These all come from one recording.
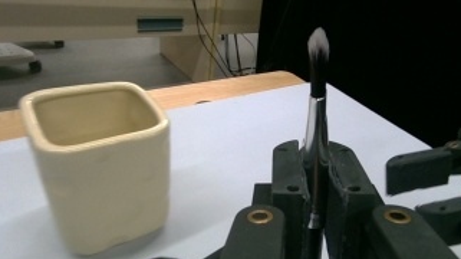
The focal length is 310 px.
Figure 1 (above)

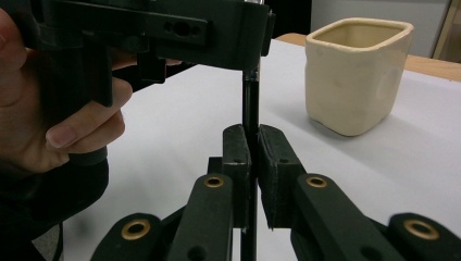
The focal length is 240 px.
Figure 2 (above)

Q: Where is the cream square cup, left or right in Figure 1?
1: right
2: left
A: 2
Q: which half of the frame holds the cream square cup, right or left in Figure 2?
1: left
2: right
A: 2
